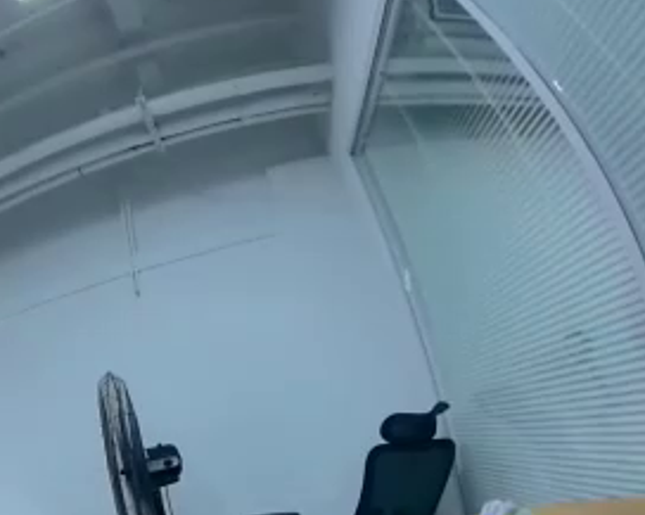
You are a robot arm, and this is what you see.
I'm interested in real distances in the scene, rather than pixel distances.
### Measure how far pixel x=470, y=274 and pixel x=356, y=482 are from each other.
approximately 111 cm

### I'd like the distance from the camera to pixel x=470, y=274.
approximately 129 cm

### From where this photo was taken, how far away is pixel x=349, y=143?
approximately 210 cm

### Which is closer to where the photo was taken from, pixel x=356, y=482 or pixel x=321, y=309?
pixel x=356, y=482

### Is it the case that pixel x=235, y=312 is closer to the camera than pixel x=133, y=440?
no

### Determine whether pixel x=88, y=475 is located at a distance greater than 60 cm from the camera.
yes

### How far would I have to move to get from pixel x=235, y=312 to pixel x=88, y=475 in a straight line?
approximately 122 cm

